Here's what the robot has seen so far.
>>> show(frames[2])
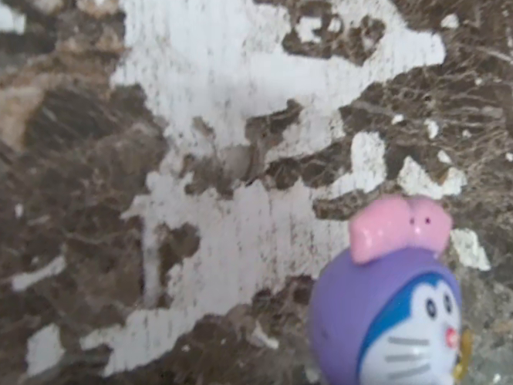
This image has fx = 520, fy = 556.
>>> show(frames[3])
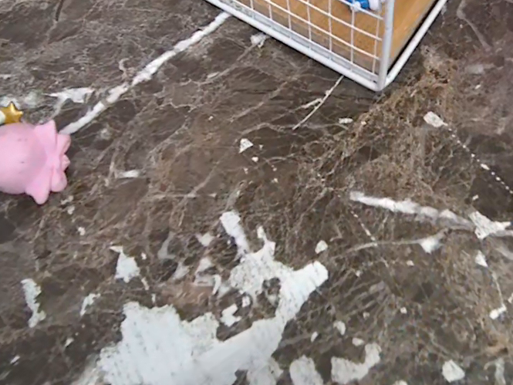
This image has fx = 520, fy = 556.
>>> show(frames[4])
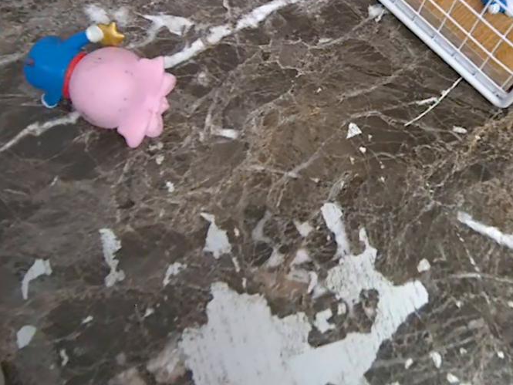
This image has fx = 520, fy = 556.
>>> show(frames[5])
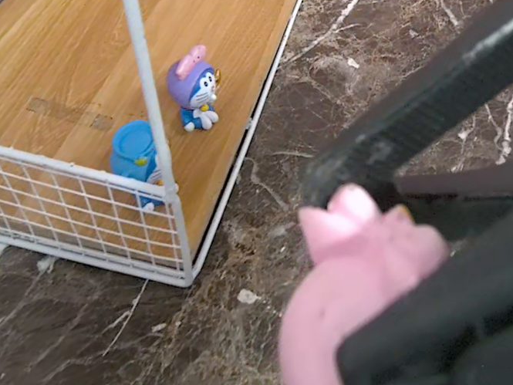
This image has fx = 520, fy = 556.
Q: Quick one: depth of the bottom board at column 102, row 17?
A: 39.7 cm.
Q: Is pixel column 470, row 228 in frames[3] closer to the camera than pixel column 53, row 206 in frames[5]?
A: Yes.
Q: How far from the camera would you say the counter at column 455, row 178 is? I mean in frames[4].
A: 21.9 cm.
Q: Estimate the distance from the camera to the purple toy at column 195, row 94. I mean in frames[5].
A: 31.5 cm.
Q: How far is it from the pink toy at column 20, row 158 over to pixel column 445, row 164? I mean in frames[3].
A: 18.8 cm.
